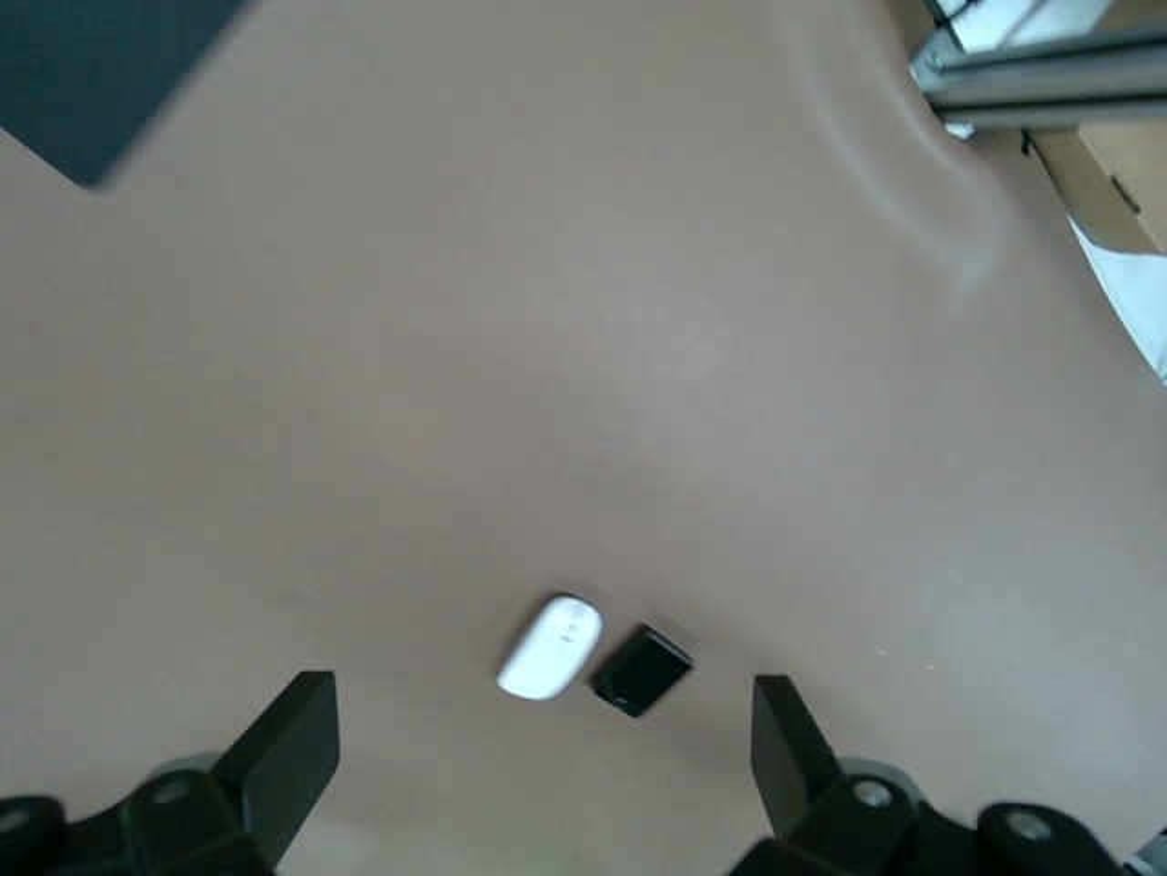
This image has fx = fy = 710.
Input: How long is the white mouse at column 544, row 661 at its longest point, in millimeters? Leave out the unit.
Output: 106
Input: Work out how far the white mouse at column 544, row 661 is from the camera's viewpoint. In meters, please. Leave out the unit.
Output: 0.643
